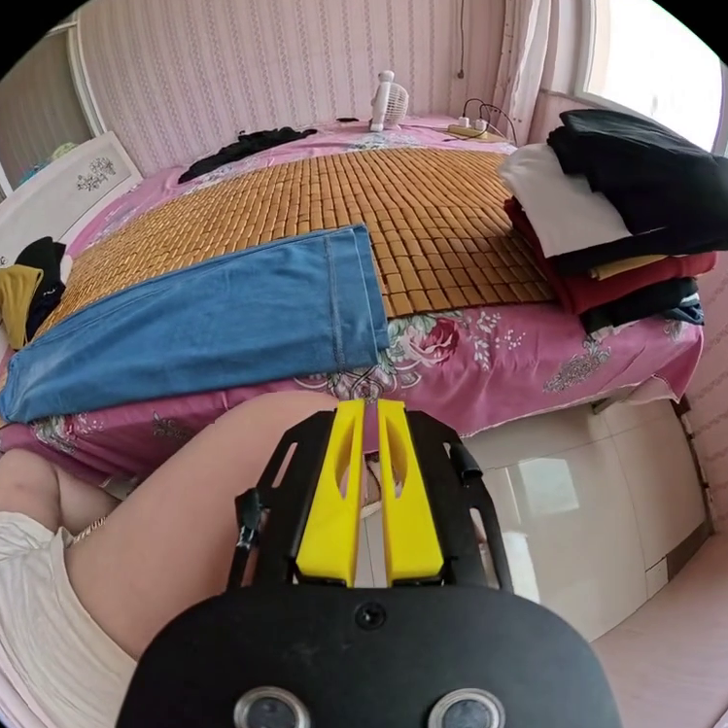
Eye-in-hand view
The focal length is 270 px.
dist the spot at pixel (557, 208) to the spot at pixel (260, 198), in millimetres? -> About 669 mm
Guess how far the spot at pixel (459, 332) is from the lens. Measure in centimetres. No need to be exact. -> About 33 cm
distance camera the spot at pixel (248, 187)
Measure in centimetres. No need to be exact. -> About 71 cm
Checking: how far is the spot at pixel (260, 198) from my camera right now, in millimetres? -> About 627 mm
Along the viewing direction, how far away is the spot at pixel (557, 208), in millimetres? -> About 255 mm
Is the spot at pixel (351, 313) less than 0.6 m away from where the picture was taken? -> Yes
